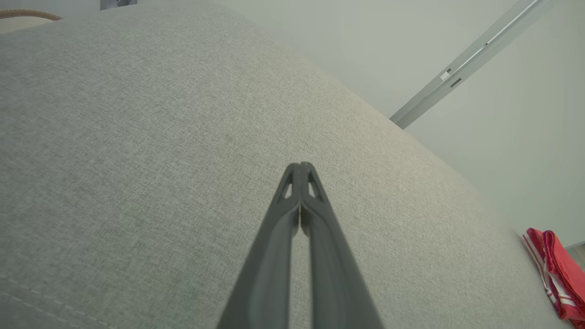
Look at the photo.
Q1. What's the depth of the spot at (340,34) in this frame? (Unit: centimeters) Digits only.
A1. 67.1

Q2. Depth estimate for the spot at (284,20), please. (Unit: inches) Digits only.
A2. 26.8

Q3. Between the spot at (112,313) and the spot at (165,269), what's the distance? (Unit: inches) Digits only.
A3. 1.4

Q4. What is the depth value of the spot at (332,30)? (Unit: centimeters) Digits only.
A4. 67.0

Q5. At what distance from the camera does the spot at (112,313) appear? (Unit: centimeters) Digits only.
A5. 12.2

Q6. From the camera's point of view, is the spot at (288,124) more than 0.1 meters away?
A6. Yes.

